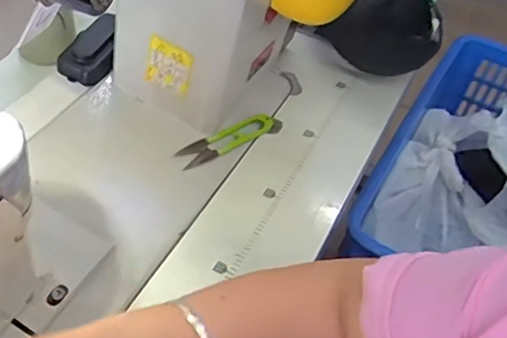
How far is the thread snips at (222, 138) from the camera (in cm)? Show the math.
Endpoints: (184, 167), (282, 123)
Physical size ≈ 11.4 cm
Size in pixels = √((282 − 184)² + (167 − 123)²) = 107 px
Focal length ≈ 560 px
Distance from the camera = focal length × physical size / size in pixels = 560 × 11.4 / 107 = 59.7 cm
